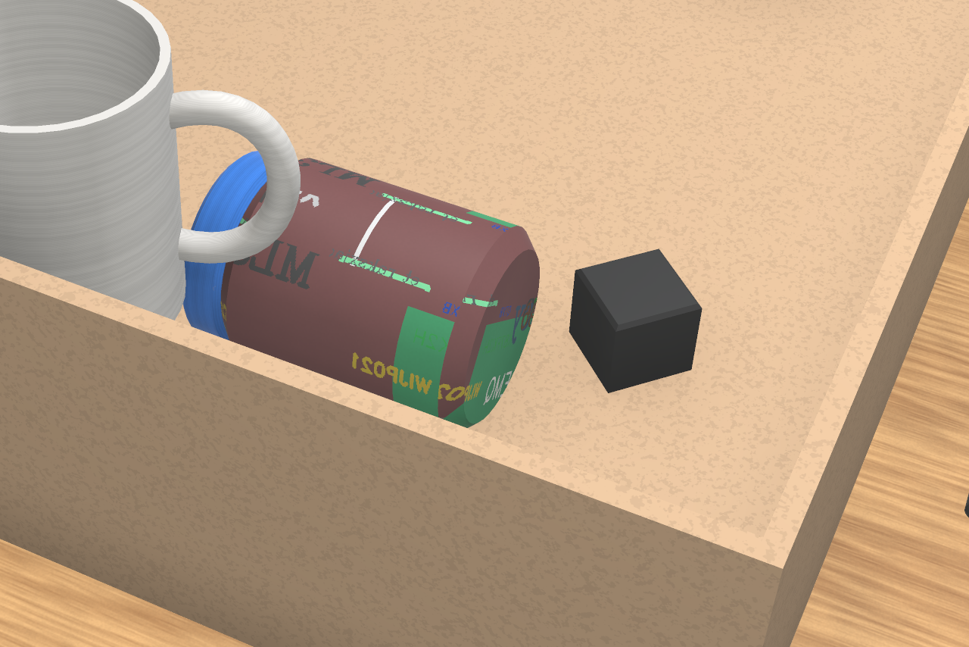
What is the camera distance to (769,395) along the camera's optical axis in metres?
0.572

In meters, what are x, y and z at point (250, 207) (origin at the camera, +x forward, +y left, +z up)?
(0.531, 0.074, 0.037)

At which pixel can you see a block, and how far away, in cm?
[634,320], 55.0 cm

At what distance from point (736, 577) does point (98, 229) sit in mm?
208

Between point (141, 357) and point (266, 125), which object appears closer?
point (141, 357)

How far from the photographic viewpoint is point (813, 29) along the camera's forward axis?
0.735 m

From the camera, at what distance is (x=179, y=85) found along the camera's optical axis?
0.688 meters

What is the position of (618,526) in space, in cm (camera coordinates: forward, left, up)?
(38.5, -3.1, -4.7)

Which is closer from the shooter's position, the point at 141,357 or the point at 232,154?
the point at 141,357

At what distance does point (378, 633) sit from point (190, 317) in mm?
141

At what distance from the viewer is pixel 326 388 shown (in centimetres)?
40.5

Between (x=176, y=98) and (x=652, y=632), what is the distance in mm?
204

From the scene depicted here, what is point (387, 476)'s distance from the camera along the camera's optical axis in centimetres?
41.2

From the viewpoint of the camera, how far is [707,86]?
701 mm

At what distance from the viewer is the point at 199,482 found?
0.450 m

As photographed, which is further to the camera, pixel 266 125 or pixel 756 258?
pixel 756 258

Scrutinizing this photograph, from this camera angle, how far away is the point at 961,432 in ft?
1.859

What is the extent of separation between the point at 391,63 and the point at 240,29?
0.069 metres
